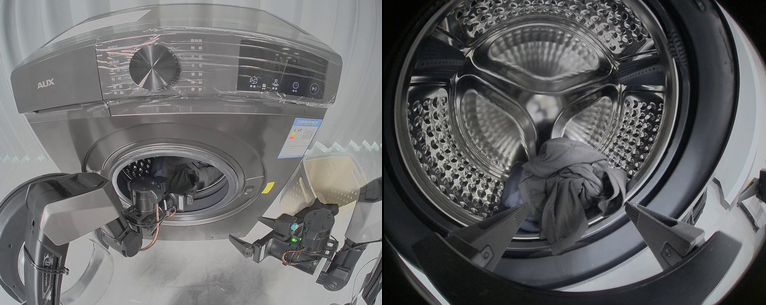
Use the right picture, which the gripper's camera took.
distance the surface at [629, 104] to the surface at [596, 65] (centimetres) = 15
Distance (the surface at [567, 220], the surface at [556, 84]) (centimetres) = 27
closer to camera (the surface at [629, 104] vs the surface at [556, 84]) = surface at [556, 84]
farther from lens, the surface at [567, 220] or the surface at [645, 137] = surface at [645, 137]
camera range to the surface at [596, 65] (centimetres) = 23
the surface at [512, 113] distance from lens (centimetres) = 22
